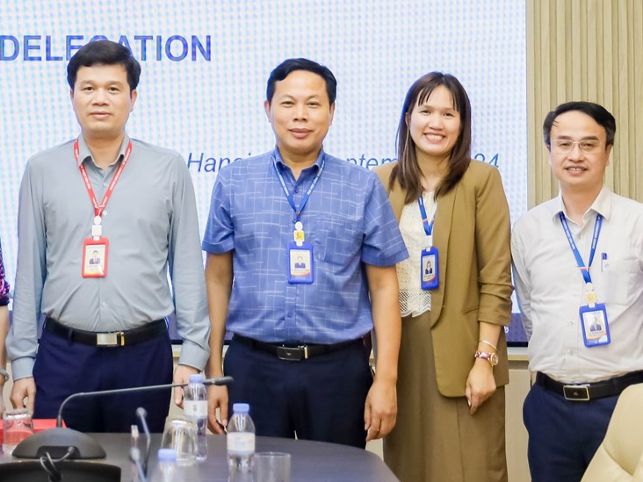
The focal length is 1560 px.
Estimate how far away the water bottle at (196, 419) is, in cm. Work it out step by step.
Edge pixels: (196, 372), (196, 460)
True size: about 22.7 cm
Size in the image = 460 - 372 = 88 px
Distance from the camera = focal length * true size / size in the image = 1560 * 22.7 / 88 = 402.4 cm
